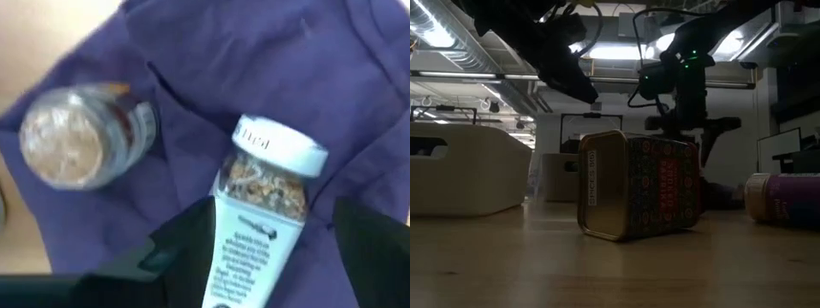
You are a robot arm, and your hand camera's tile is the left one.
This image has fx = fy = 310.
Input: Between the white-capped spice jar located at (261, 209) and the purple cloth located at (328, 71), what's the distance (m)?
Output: About 0.076 m.
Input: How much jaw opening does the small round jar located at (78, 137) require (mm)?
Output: Approximately 55 mm.
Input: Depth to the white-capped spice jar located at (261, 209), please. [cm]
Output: Roughly 13.1 cm.
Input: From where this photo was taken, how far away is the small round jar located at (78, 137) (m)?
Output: The camera is 0.112 m from the small round jar located at (78, 137).
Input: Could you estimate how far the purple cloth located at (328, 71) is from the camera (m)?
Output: Looks like 0.152 m.
